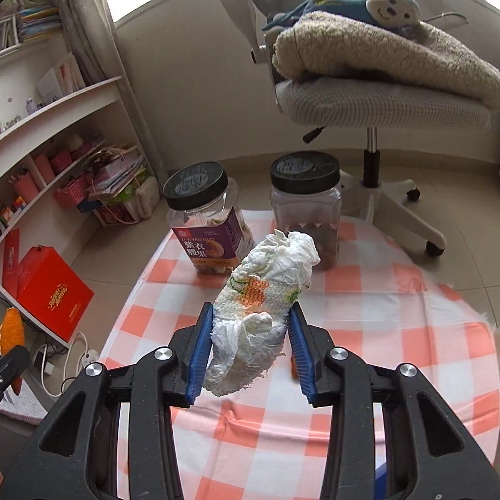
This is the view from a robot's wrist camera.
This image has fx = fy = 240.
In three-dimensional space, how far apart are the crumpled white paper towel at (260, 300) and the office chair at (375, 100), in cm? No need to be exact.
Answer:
33
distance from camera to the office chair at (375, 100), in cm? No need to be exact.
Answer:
26
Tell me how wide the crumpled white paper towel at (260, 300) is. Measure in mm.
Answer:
37
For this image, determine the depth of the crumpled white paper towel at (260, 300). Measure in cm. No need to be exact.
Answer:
11
